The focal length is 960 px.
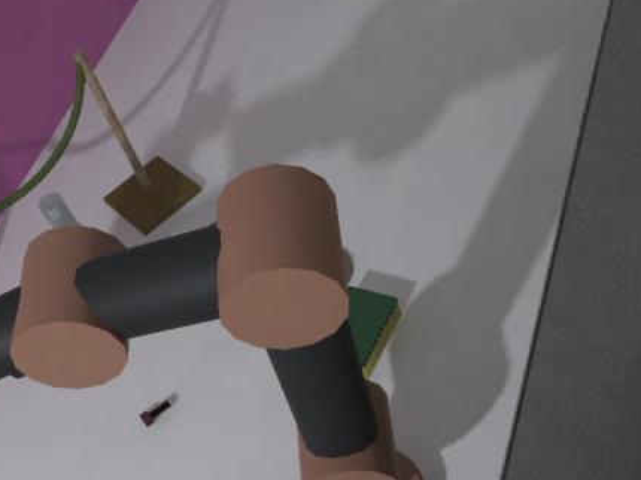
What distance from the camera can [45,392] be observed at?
1.268 metres

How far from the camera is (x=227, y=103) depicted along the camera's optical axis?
157.1 centimetres

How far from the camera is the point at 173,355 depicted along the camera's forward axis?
49.59 inches

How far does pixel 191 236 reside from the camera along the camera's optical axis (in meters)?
0.743

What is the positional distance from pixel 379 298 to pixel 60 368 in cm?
49.9

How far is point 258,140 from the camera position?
4.904 feet

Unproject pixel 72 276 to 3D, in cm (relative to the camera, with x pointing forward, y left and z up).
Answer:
(78.1, 20.3, -3.0)

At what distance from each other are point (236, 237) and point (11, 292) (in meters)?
0.235

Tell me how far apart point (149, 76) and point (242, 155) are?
0.982 feet

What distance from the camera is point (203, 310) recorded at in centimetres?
73.5

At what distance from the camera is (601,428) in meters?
1.956

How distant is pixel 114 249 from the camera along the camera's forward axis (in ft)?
2.698

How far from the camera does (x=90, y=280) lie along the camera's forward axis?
76.9 centimetres

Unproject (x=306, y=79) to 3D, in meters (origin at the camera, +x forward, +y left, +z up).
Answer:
(1.563, 0.023, 0.258)

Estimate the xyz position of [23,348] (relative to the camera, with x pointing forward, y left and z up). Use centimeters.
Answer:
(77.0, 24.1, -8.8)
